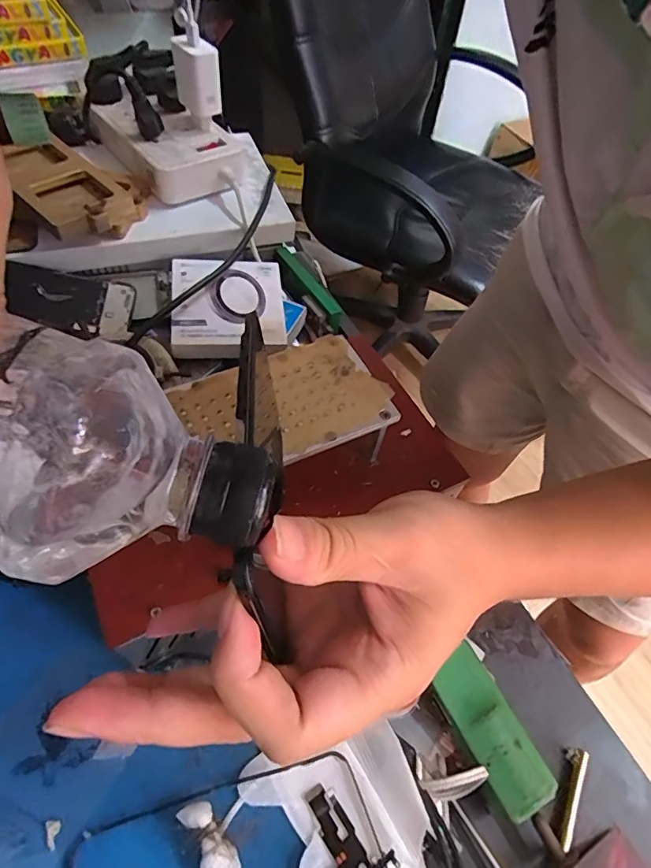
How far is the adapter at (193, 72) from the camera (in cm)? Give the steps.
Edges: (184, 35), (195, 118)
Physical size ≈ 8.5 cm
Size in pixels = √((195 − 184)² + (118 − 35)²) = 84 px
Focal length ≈ 490 px
Depth = focal length × physical size ÷ size in pixels = 490 × 8.5 ÷ 84 = 49.6 cm
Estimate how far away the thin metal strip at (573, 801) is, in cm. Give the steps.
Edges: (577, 747), (568, 853)
Physical size ≈ 6.9 cm
Size in pixels = √((577 − 568)² + (853 − 747)²) = 106 px
Depth = focal length × physical size ÷ size in pixels = 490 × 6.9 ÷ 106 = 31.9 cm
